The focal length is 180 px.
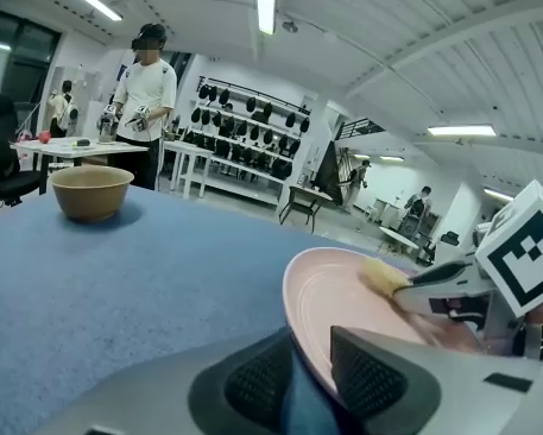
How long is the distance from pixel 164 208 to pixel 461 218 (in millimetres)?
5474

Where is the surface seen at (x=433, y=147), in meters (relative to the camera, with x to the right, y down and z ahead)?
(3.670, -1.783, 3.081)

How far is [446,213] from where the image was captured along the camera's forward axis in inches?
116.03

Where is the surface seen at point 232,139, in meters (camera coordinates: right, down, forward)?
(-0.695, -1.336, 3.047)

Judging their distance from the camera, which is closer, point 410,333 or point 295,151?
point 410,333

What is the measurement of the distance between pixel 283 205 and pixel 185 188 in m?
1.746

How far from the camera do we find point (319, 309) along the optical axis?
0.504 feet

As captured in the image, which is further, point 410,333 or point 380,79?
point 380,79

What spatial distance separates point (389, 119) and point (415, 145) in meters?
0.927

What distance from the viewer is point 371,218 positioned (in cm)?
453.3

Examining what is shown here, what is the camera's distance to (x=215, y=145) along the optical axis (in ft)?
10.298

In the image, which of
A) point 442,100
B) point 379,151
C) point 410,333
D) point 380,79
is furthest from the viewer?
point 379,151

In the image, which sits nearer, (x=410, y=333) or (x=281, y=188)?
(x=410, y=333)

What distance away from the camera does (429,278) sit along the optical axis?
15.6cm

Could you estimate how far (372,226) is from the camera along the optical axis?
4.257m

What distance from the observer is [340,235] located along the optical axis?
3.205 meters

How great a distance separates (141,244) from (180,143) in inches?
105.29

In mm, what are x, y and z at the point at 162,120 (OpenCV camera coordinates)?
(-811, -708, 1192)

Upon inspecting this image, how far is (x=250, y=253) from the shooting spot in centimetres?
23.7

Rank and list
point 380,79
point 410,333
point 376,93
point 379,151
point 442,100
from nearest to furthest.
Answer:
point 410,333 < point 442,100 < point 380,79 < point 376,93 < point 379,151

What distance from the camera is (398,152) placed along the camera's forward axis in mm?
4121

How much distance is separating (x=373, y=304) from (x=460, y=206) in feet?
16.669

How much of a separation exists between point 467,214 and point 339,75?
14.522 ft
